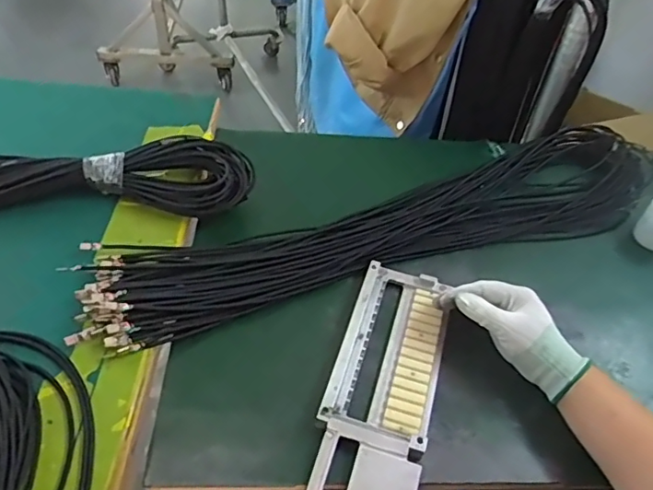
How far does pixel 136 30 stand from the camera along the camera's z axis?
2073mm

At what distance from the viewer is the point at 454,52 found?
0.84m

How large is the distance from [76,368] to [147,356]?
0.06m

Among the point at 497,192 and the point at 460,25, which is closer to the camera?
the point at 497,192

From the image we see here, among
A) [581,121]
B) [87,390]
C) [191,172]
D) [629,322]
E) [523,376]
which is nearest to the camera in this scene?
[87,390]

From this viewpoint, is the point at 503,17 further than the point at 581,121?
No

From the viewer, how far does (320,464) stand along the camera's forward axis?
469mm

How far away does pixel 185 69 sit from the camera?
2.20m

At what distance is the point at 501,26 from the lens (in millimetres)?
773

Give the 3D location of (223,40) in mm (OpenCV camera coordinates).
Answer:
(-406, -807, 2164)

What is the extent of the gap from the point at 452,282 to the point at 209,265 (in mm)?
271

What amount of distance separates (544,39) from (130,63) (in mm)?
1831

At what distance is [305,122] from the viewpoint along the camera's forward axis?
4.914 feet

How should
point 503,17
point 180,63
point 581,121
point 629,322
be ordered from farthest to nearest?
point 180,63, point 581,121, point 503,17, point 629,322

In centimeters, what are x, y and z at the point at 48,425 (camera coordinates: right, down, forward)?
(-23.3, 15.1, 46.5)

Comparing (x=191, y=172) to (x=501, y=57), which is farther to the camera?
(x=501, y=57)

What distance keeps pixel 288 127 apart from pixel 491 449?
4.816 feet

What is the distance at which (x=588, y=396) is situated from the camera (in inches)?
19.27

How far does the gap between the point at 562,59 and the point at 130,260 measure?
0.61m

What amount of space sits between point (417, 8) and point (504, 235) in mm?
378

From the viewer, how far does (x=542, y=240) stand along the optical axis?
0.69 m

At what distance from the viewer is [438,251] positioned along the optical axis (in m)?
0.65

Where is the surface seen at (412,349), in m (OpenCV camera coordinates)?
(0.087, 0.106, 0.553)
